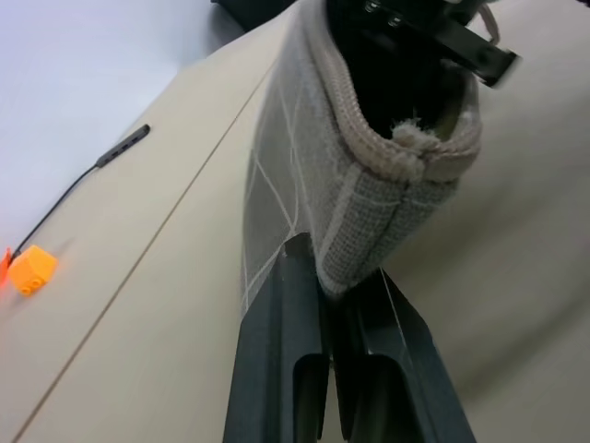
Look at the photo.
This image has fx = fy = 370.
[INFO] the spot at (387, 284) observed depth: 69 mm
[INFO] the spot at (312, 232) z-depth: 73 mm
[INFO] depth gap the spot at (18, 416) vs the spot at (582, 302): 135 mm
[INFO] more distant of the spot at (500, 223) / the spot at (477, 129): The spot at (500, 223)
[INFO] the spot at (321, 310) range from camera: 64 mm
